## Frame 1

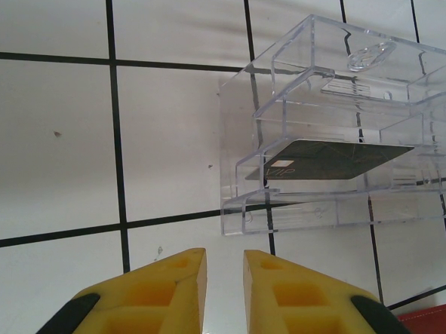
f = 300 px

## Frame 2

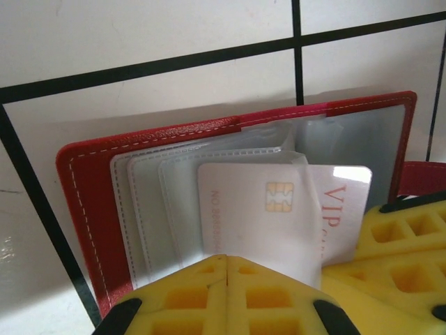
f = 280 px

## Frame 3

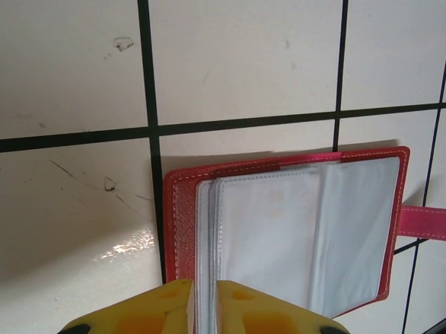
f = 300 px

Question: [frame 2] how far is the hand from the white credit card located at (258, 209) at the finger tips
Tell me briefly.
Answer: roughly 24 millimeters

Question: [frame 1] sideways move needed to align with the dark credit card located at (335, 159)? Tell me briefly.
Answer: It comes to 64 millimeters right.

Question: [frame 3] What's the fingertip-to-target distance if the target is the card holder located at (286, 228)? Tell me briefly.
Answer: Something like 63 millimeters.

